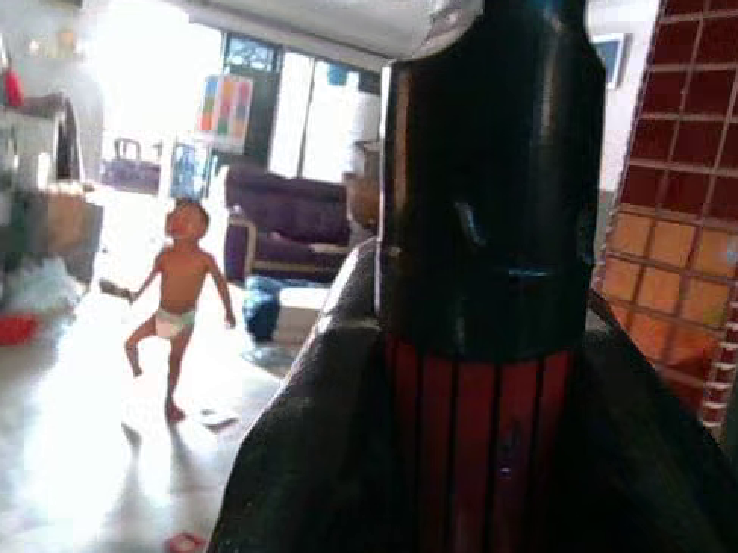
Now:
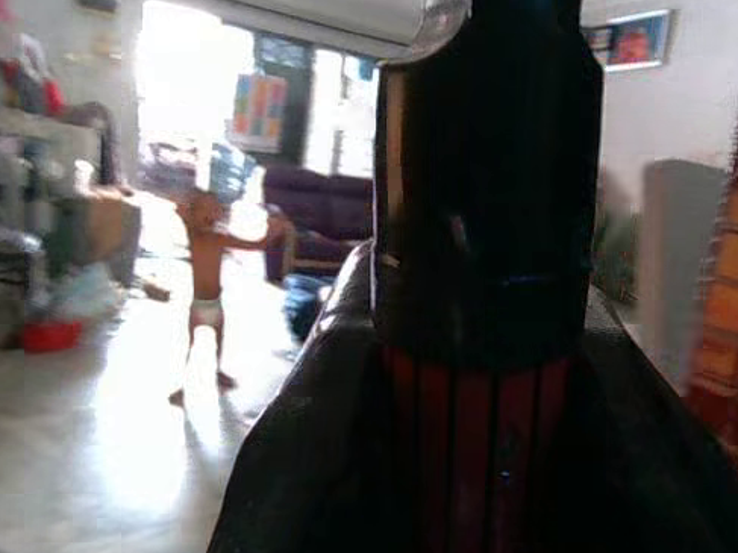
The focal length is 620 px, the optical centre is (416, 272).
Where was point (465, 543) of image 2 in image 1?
on the gripper
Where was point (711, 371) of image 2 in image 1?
hidden
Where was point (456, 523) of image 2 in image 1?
on the gripper
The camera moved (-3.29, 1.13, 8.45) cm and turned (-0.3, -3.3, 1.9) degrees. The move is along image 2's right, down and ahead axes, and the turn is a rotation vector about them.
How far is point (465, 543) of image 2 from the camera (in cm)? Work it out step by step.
Same point in image 1: it moves with the camera, so can't triangulate
Depth by eye ≈ 7.1 cm
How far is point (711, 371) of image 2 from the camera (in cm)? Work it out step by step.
Same point in image 1: hidden, so can't triangulate
Depth by eye ≈ 59.8 cm
